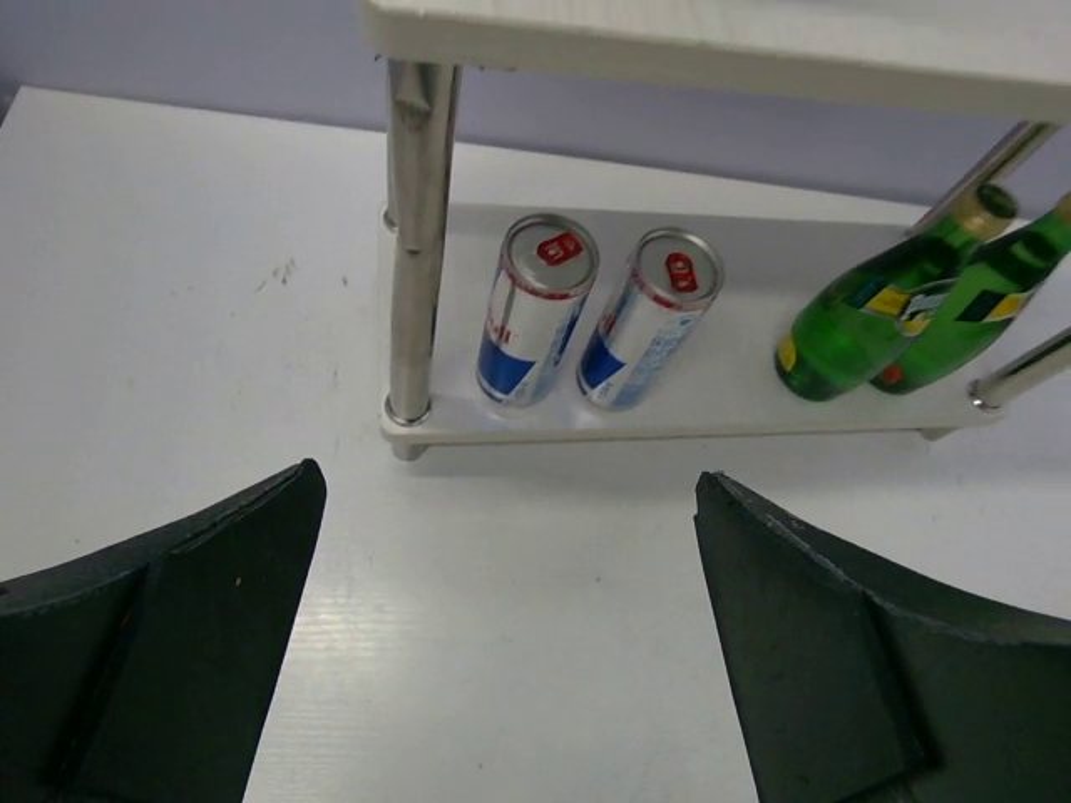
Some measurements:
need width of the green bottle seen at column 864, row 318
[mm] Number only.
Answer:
51
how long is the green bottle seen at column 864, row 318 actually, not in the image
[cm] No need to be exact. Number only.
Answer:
18
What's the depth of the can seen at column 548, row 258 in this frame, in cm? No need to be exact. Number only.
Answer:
33
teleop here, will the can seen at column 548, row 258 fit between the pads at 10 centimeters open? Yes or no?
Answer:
Yes.
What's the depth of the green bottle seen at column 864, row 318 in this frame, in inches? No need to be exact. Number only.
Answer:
16
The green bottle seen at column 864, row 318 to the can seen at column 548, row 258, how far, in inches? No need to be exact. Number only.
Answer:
8
